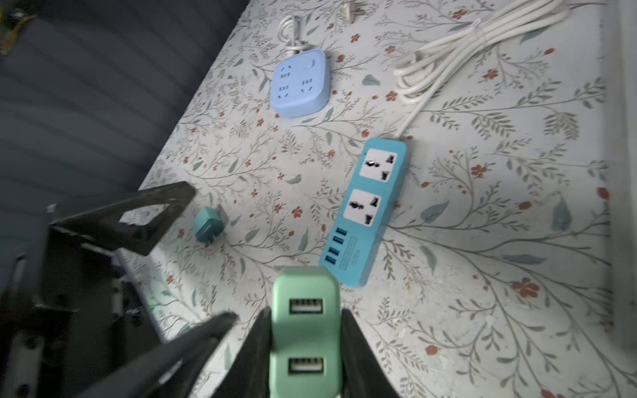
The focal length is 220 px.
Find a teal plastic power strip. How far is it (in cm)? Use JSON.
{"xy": [306, 375], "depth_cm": 7.9}
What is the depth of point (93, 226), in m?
0.15
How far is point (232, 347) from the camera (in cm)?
30.1
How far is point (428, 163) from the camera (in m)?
0.26
